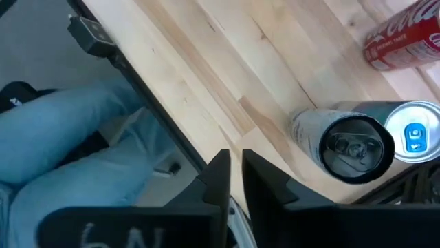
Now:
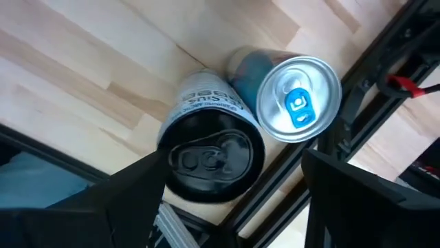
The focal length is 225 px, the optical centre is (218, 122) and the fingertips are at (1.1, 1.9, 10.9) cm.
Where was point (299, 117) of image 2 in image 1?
[413, 144]
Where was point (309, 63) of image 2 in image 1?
[426, 107]
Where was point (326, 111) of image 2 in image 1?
[437, 145]
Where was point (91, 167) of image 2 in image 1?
[199, 156]
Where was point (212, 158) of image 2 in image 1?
[357, 150]
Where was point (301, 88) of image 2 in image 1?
[418, 123]
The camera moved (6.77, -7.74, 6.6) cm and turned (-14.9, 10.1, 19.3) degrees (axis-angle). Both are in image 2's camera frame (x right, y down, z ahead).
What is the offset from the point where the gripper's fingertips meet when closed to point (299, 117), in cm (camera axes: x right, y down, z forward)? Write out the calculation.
In image 1: (413, 144)
Lens distortion: small
Corrected for the turn = (413, 144) rotated by (14.9, -10.1, -19.3) degrees = (346, 32)
Disparity in y = 32 - 117 = -85 px
Pixels from centre = 32 - 122 = -90 px
Depth = (focal length * move down - pixels from centre * move ahead) / disparity = (225 * (-7.74) - (-90) * 6.6) / (-85) = (-1741.5 - (-594)) / (-85) = -1147.5 / (-85) = 13.5 cm
Right of the camera = (x - centre x) * depth / focal length = (299 - 218) * 13.5 / 225 = 4.9 cm
Down from the camera = (y - centre y) * depth / focal length = (117 - 122) * 13.5 / 225 = -0.3 cm
From the fingertips = (right, down, depth) - fingertips = (4.9, -0.3, 13.5) - (1.1, 1.9, 10.9) = (3.8, -2.2, 2.6) cm
Between the fingers? no
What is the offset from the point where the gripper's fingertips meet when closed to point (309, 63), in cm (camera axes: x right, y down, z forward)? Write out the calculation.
In image 1: (426, 107)
Lens distortion: small
Corrected for the turn = (426, 107) rotated by (14.9, -10.1, -19.3) degrees = (352, -7)
Disparity in y = -7 - 63 = -70 px
Pixels from centre = -7 - 122 = -129 px
Depth = (focal length * move down - pixels from centre * move ahead) / disparity = (225 * (-7.74) - (-129) * 6.6) / (-70) = (-1741.5 - (-851.4)) / (-70) = -890.1 / (-70) = 12.7 cm
Right of the camera = (x - centre x) * depth / focal length = (309 - 218) * 12.7 / 225 = 5.1 cm
Down from the camera = (y - centre y) * depth / focal length = (63 - 122) * 12.7 / 225 = -3.3 cm
From the fingertips = (right, down, depth) - fingertips = (5.1, -3.3, 12.7) - (1.1, 1.9, 10.9) = (4.0, -5.2, 1.8) cm
Between the fingers? no
